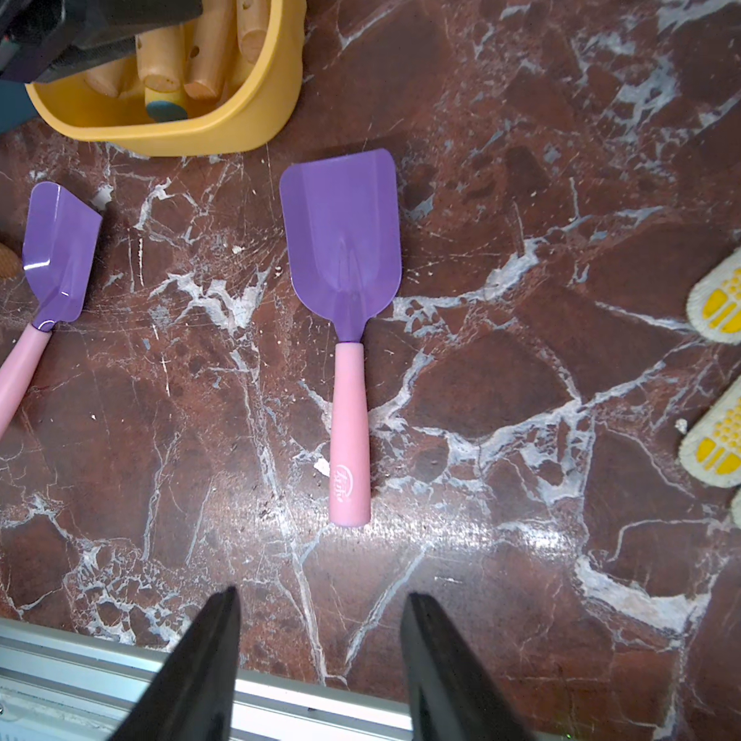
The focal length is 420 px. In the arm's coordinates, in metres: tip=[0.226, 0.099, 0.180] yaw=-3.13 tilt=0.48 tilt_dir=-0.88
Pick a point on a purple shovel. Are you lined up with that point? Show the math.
Purple shovel: pixel (62, 222)
Going straight down, the gripper lands at: (409, 431)
Gap right in the image ≈ -0.253 m
Gap up in the image ≈ 0.132 m
Image right, in the arm's axes = (cos(yaw), sin(yaw)) = (cos(-3.13), sin(-3.13)) = (-1.000, -0.012)
Image up, in the arm's axes = (-sin(yaw), cos(yaw)) = (0.012, -1.000)
Move = gap right × image right + gap up × image up = -0.253 × (-1.000, -0.012) + 0.132 × (0.012, -1.000) = (0.255, -0.129) m
New position = tip + move = (0.226, 0.099) + (0.255, -0.129) = (0.481, -0.030) m
Length of the move = √(0.255² + (-0.129)²) = 0.286 m
Lined up (within 0.02 m)? 0.286 ≥ 0.02, so no
